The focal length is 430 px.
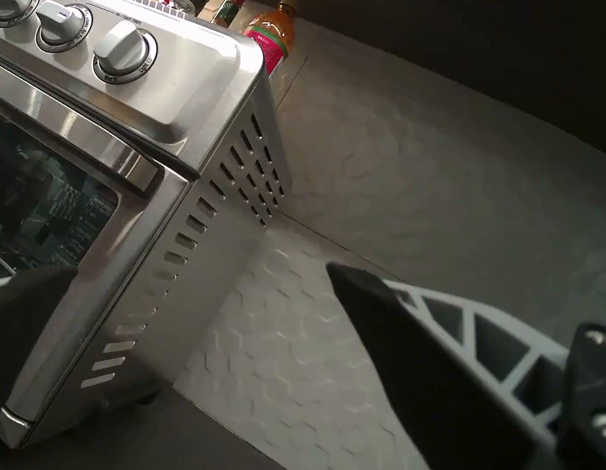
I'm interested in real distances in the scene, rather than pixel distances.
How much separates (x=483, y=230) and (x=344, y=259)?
0.651 feet

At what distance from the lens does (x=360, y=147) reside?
25.89 inches

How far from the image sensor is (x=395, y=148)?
25.86 inches

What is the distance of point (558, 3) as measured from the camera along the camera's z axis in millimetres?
439

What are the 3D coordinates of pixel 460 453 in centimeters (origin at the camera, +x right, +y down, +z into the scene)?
(2.8, 3.9, 7.9)

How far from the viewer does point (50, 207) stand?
260 mm

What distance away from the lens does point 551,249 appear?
0.628 m

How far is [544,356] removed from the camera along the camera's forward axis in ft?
0.248

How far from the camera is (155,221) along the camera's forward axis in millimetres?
259

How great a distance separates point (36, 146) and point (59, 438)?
0.245 meters

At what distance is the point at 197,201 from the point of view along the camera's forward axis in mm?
289

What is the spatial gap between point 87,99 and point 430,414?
282 millimetres

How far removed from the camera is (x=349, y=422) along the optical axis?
1.996 ft

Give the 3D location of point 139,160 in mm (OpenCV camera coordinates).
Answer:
(-98, -44, 243)

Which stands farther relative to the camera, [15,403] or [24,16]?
[24,16]

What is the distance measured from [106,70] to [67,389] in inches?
8.78

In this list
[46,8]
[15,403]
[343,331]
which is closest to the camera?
[15,403]

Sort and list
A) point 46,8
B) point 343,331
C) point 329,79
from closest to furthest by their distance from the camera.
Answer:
point 46,8, point 343,331, point 329,79

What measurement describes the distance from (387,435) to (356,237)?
269mm

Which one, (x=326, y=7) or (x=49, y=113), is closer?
(x=49, y=113)

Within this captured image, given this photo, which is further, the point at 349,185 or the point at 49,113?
the point at 349,185

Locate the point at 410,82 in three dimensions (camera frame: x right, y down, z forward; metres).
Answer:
(0.176, -0.234, 0.670)

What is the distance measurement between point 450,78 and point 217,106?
0.517 metres
